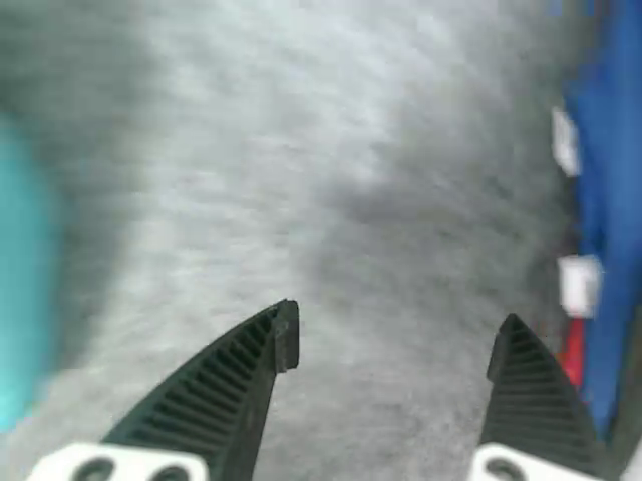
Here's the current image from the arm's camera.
1. What's the depth of the surface at (x=122, y=439) in this frame?
0.077 m
2. What's the depth of the surface at (x=354, y=125) in this frame?
0.129 m
3. What's the depth of the surface at (x=511, y=149) in this frame?
0.133 m
4. What's the depth of the surface at (x=167, y=368) in this frame?
0.148 m
5. What's the depth of the surface at (x=517, y=435) in this frame?
0.080 m
6. What's the depth of the surface at (x=314, y=459) in this frame?
0.160 m
